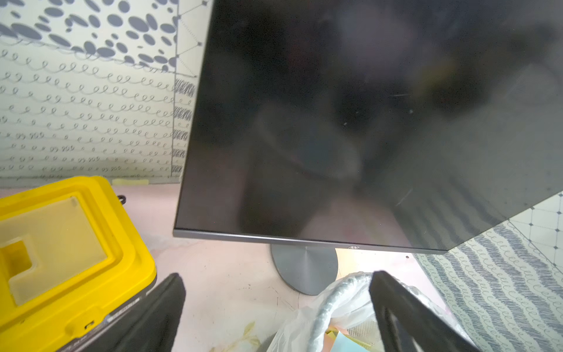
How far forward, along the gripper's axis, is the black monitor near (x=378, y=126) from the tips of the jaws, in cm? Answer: 12.2 cm
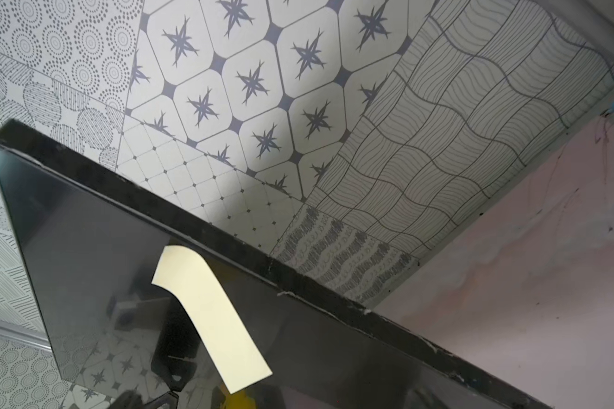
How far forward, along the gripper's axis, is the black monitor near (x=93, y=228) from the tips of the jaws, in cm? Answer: 7.5 cm
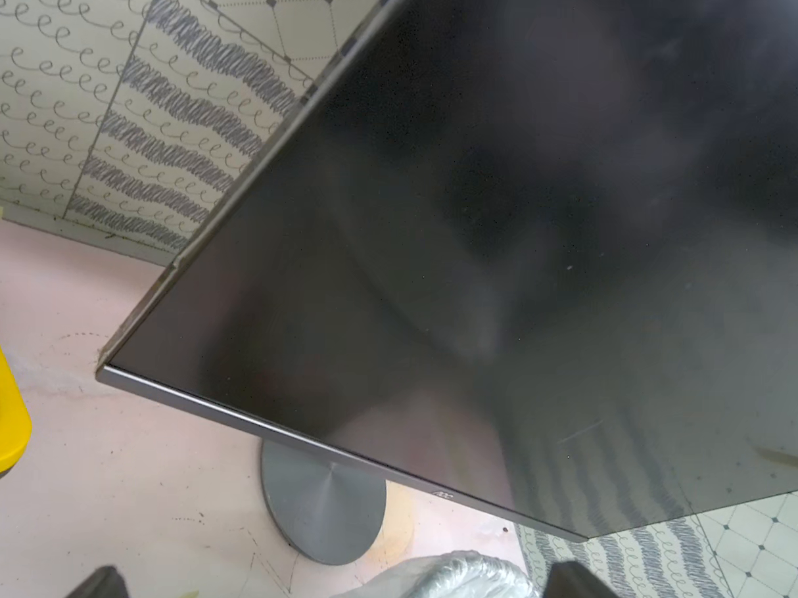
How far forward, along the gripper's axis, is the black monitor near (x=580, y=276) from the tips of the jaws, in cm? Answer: 12.3 cm
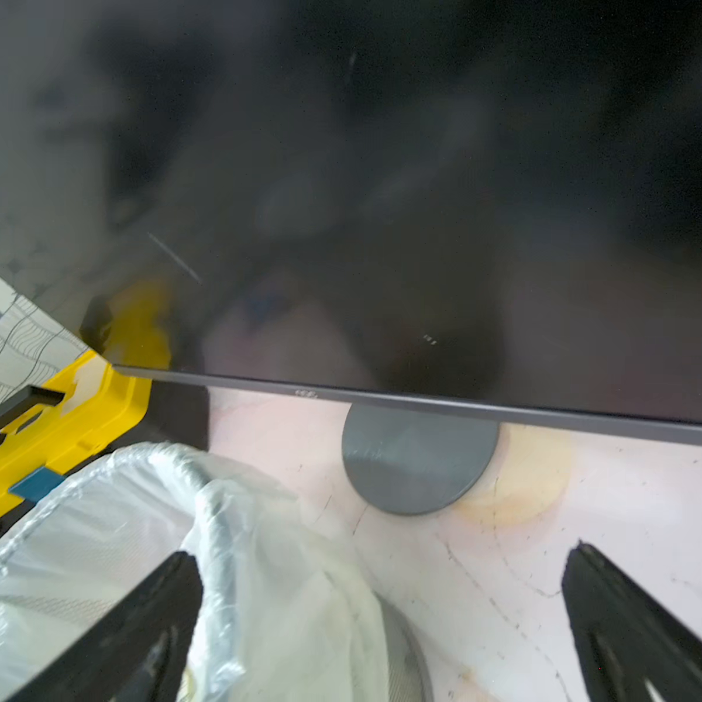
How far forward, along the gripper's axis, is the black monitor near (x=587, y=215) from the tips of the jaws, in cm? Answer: 7.7 cm
